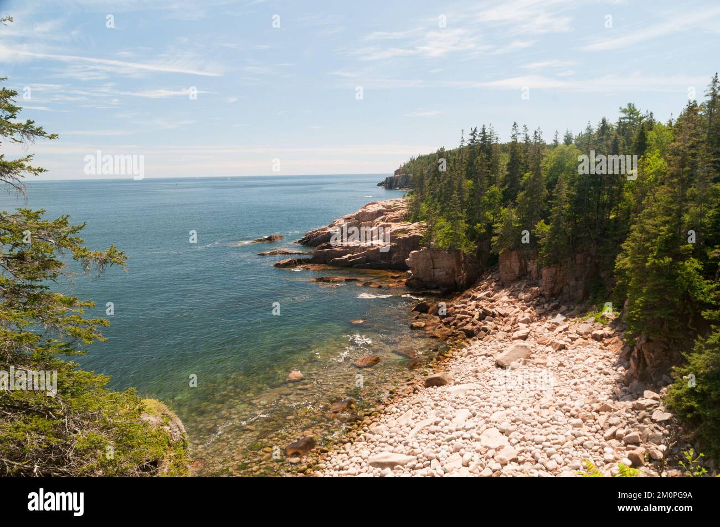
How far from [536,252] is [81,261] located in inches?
1700

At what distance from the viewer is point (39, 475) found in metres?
9.69

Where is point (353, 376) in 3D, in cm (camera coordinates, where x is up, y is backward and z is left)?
(-905, -3022, 55)

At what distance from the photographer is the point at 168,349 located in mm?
35625

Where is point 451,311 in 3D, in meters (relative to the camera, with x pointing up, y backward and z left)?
(-5.54, -43.38, -10.47)

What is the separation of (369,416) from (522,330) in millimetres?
17016

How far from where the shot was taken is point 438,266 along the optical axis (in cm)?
5216

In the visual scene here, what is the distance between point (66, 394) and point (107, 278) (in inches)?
2152

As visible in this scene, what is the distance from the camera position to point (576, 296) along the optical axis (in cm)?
3694

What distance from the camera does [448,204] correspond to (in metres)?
58.2

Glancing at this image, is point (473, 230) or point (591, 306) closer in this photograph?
point (591, 306)

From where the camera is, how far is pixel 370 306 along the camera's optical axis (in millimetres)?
46719

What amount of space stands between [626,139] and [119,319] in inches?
2990

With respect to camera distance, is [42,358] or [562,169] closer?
[42,358]

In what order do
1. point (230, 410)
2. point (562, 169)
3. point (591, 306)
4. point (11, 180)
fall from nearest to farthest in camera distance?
point (11, 180) → point (230, 410) → point (591, 306) → point (562, 169)

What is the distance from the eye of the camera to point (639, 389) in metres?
20.6

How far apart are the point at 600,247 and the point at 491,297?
12.1 m

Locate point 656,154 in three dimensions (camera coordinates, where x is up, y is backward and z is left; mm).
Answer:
(11587, -39875, -31336)

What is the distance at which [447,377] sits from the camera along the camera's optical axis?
28.0 metres

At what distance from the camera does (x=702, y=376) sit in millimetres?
15719

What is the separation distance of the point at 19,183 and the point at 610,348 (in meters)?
32.4

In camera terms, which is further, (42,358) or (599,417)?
(599,417)

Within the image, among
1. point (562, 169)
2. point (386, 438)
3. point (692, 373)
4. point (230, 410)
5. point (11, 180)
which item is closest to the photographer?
point (11, 180)
